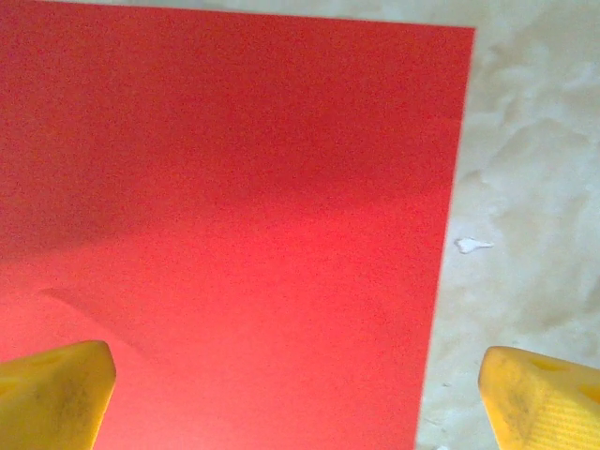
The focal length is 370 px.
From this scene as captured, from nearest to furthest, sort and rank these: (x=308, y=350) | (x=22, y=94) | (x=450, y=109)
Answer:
1. (x=22, y=94)
2. (x=450, y=109)
3. (x=308, y=350)

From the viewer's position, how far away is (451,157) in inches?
5.46

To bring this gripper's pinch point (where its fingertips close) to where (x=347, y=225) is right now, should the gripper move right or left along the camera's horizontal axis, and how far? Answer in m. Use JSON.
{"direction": "right", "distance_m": 0.019}

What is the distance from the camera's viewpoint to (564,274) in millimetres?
165

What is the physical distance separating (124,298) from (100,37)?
0.09 metres

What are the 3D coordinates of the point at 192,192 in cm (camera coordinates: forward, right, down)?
(12.7, -3.5, -1.2)

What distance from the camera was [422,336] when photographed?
0.16 m

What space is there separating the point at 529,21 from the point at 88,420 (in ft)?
0.59

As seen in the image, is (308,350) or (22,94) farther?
(308,350)

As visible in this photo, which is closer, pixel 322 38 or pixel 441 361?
pixel 322 38

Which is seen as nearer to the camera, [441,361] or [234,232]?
[234,232]

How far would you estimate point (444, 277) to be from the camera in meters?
0.15

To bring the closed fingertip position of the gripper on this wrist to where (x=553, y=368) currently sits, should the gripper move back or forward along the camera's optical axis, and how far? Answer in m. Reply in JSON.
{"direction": "back", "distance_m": 0.017}

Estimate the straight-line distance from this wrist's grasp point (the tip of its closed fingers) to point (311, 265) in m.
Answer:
0.05

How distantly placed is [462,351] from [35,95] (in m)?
0.19

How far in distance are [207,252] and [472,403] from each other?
0.15m

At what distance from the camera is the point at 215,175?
0.13m

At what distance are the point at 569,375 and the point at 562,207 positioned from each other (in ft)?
0.35

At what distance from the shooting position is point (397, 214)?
0.14 metres

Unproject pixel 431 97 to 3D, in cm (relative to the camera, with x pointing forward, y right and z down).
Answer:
(13.1, 4.9, -4.6)

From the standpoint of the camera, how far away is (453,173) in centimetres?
14.1

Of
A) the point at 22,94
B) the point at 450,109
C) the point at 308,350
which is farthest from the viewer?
the point at 308,350

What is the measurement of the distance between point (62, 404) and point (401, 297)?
12.2 cm

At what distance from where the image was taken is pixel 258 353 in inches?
5.94

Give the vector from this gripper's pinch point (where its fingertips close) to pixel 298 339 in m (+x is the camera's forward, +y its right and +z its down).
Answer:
(0.058, 0.001, 0.012)

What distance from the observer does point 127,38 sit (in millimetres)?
110

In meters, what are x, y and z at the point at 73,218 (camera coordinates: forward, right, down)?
(0.123, -0.074, -0.003)
